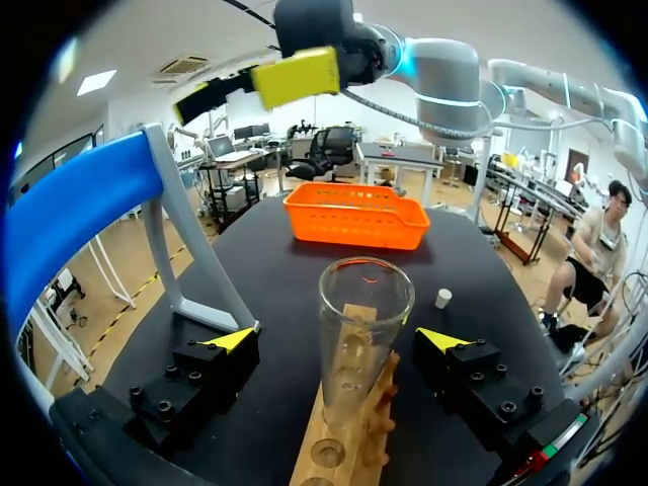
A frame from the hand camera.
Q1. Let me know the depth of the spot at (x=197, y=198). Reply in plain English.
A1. Roughly 310.2 cm from the viewpoint.

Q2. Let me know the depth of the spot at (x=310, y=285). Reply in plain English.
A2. Roughly 34.5 cm from the viewpoint.

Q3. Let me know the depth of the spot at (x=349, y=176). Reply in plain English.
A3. Roughly 378.4 cm from the viewpoint.

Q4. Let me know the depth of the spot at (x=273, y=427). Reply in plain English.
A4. Roughly 15.9 cm from the viewpoint.

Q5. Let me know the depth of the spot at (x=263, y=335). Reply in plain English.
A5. Roughly 25.9 cm from the viewpoint.

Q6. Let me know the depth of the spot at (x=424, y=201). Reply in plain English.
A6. Roughly 179.4 cm from the viewpoint.

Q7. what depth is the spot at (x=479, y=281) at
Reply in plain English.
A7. Looks like 34.5 cm.

